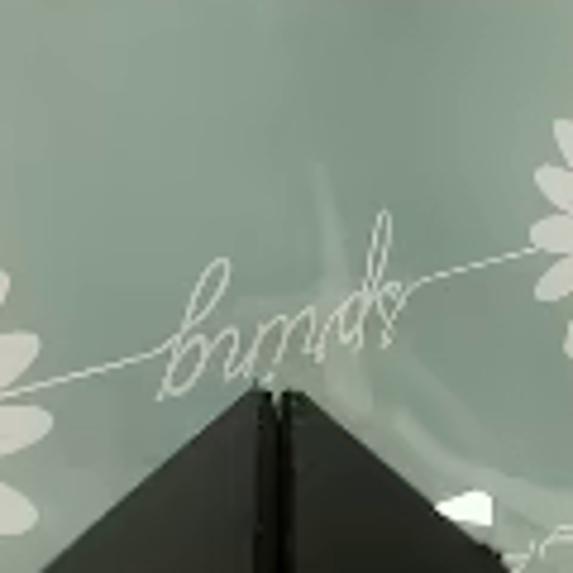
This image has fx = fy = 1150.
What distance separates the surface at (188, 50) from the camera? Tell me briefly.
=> 315 mm.
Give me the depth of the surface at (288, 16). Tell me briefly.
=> Somewhere near 334 mm.
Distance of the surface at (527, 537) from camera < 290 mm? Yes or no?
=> No
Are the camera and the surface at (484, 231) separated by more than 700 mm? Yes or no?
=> No
